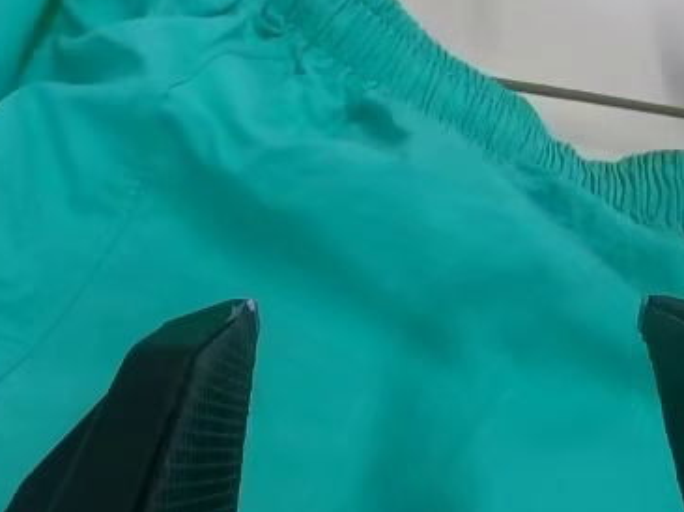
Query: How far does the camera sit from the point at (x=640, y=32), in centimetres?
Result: 37.1 centimetres
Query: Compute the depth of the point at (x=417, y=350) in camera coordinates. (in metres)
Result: 0.164 metres
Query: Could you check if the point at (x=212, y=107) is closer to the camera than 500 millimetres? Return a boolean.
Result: true
